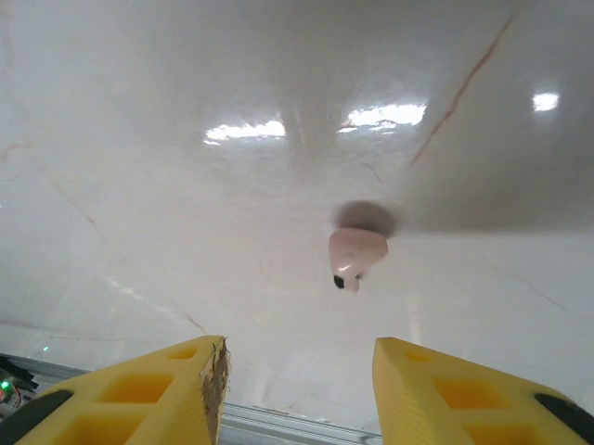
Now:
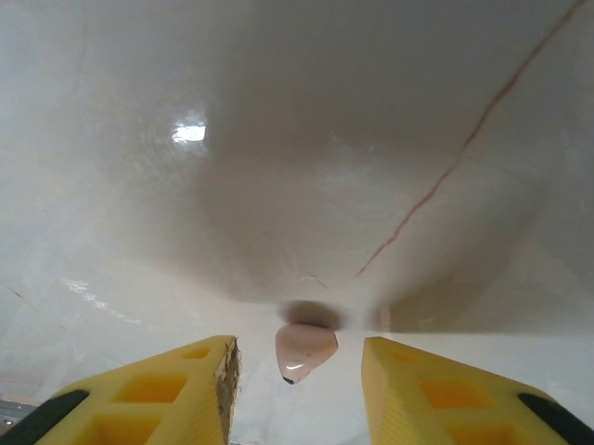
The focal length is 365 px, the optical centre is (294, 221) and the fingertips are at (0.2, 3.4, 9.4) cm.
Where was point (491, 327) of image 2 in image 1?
[539, 225]
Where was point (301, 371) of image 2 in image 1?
[352, 273]
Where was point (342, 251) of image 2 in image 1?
[400, 132]
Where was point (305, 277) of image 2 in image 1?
[362, 168]
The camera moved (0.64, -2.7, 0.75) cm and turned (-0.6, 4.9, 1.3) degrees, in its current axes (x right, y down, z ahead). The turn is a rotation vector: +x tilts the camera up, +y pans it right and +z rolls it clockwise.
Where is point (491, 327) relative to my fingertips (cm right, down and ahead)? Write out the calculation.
Same point in image 1: (539, 225)
Lens distortion: small
Without the rotation = (539, 225) rotated by (0.6, -4.9, -1.3) degrees = (496, 216)
Parallax in y = 216 - 327 = -111 px
Pixels from centre = 216 - 221 = -5 px
Depth = (focal length · move down - pixels from centre · move ahead) / parallax = (365 · (-2.7) - (-5) · 0.75) / (-111) = (-985.5 - (-3.75)) / (-111) = -981.75 / (-111) = 8.8 cm
Right of the camera = (x - centre x) · depth / focal length = (491 - 294) · 8.8 / 365 = 4.7 cm
Down from the camera = (y - centre y) · depth / focal length = (327 - 221) · 8.8 / 365 = 2.6 cm
From the fingertips = (right, down, depth) - fingertips = (4.7, 2.6, 8.8) - (0.2, 3.4, 9.4) = (4.5, -0.8, -0.6) cm
If I closed now, would that point be between the fingertips? maybe
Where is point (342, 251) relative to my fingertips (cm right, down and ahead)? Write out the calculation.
Same point in image 1: (400, 132)
Lens distortion: small
Without the rotation = (400, 132) rotated by (0.6, -4.9, -1.3) degrees = (365, 128)
Parallax in y = 128 - 251 = -123 px
Pixels from centre = 128 - 221 = -93 px
Depth = (focal length · move down - pixels from centre · move ahead) / parallax = (365 · (-2.7) - (-93) · 0.75) / (-123) = (-985.5 - (-69.75)) / (-123) = -915.75 / (-123) = 7.4 cm
Right of the camera = (x - centre x) · depth / focal length = (342 - 294) · 7.4 / 365 = 1.0 cm
Down from the camera = (y - centre y) · depth / focal length = (251 - 221) · 7.4 / 365 = 0.6 cm
From the fingertips = (right, down, depth) - fingertips = (1.0, 0.6, 7.4) - (0.2, 3.4, 9.4) = (0.8, -2.8, -2.0) cm
If I closed now, would that point be between the fingertips? no
